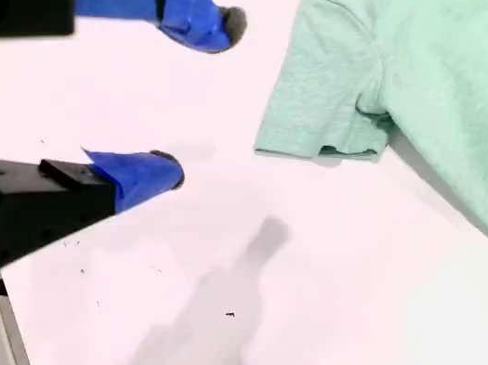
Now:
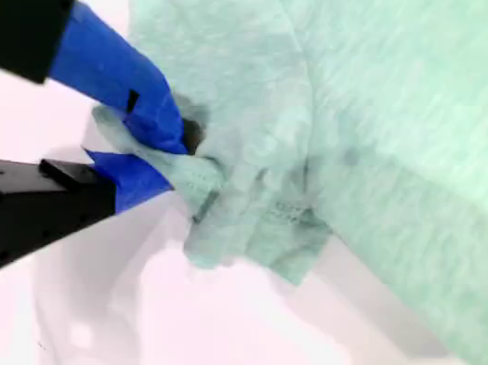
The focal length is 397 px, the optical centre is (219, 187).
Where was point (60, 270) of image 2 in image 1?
[154, 223]
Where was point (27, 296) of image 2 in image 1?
[126, 246]
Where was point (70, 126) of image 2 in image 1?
[176, 139]
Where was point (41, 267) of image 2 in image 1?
[140, 224]
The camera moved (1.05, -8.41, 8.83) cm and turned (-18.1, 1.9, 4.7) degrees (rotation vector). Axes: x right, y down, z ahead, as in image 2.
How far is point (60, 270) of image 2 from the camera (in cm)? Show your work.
Match in image 1: (154, 223)
Lens distortion: too large to triangulate
Depth by eye ~ 15.2 cm
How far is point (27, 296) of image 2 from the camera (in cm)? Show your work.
Match in image 1: (126, 246)
Lens distortion: too large to triangulate
Depth by eye ~ 16.7 cm
